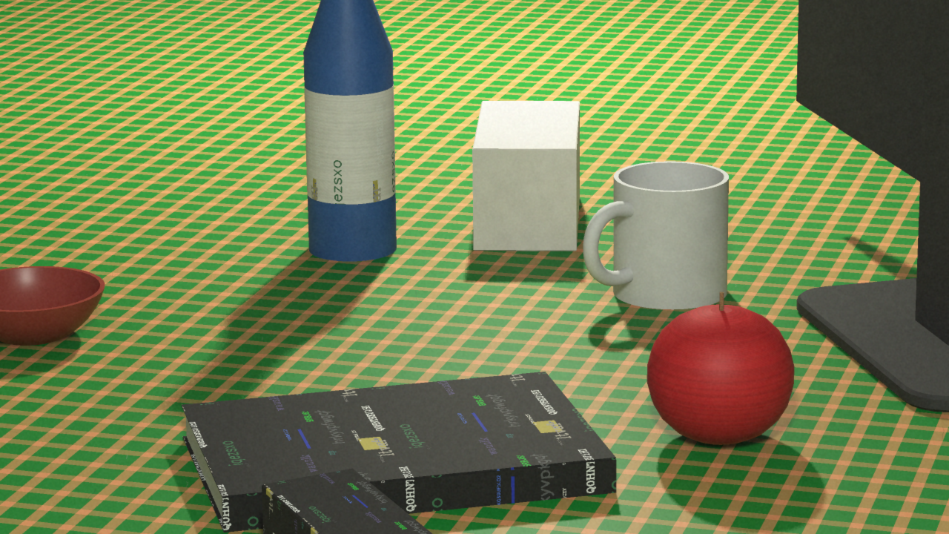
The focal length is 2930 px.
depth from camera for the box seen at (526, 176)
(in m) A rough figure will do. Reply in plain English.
The camera is 2.0 m from the box seen at (526, 176).
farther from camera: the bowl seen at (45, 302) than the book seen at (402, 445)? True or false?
true
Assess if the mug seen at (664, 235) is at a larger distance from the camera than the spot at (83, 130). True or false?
false
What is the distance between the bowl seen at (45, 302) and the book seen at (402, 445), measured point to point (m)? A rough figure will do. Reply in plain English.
Straight line: 0.4 m.
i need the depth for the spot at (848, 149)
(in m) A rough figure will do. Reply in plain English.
It's roughly 2.2 m from the lens.
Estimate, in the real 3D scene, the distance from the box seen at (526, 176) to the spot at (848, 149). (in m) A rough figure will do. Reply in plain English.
Somewhere around 0.4 m.
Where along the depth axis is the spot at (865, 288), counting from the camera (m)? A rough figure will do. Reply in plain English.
Approximately 1.9 m.
